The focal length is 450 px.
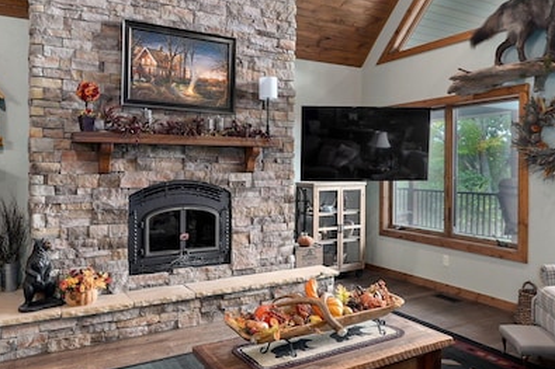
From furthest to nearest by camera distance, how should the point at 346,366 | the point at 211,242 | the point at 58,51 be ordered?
the point at 211,242 > the point at 58,51 > the point at 346,366

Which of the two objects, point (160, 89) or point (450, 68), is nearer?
point (160, 89)

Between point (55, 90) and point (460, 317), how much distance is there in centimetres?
406

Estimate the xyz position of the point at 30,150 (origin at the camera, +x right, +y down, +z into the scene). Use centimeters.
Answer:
(-194, -27, 360)

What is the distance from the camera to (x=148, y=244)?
409 cm

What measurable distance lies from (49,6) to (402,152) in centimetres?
360

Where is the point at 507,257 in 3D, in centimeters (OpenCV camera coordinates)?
(228, 72, 448)

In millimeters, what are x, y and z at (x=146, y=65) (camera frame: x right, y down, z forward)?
(-1144, -1052, 3982)

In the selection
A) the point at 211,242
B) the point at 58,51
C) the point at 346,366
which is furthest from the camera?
the point at 211,242

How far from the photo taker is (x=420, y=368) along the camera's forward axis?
249 centimetres

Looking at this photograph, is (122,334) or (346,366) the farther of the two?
(122,334)

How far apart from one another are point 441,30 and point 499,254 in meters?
2.61

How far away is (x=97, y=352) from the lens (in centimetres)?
345

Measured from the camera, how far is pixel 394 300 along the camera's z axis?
102 inches

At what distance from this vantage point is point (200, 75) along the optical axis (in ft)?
13.9

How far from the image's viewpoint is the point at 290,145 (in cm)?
479

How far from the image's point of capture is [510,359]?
3285 mm

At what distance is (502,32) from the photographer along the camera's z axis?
14.5 feet

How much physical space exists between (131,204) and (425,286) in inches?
135

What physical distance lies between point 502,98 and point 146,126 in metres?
3.52

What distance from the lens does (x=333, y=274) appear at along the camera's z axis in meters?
4.73

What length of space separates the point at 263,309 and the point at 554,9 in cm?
363

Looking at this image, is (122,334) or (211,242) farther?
(211,242)
